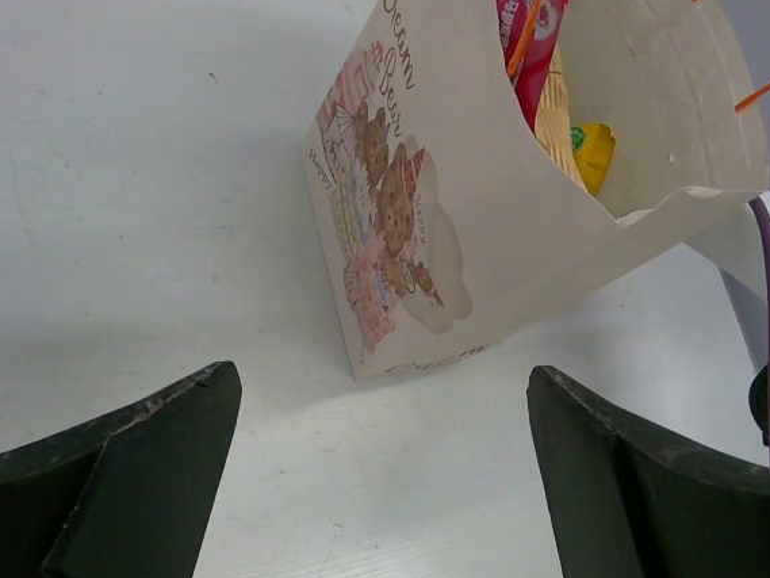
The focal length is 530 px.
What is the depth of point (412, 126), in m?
0.28
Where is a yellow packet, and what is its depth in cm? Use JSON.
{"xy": [592, 138], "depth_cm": 30.8}
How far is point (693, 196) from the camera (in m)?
0.23
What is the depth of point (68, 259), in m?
0.36
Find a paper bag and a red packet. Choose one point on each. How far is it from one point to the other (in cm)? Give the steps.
Paper bag: pixel (459, 237), depth ≈ 25.4 cm
Red packet: pixel (537, 54), depth ≈ 19.6 cm
Difference in the image plane ≈ 6.4 cm
Depth difference = 25.4 − 19.6 = 5.8 cm
Straight-line distance = √(difference in the image plane² + depth difference²) = √(6.4² + 5.8²) = 8.6 cm
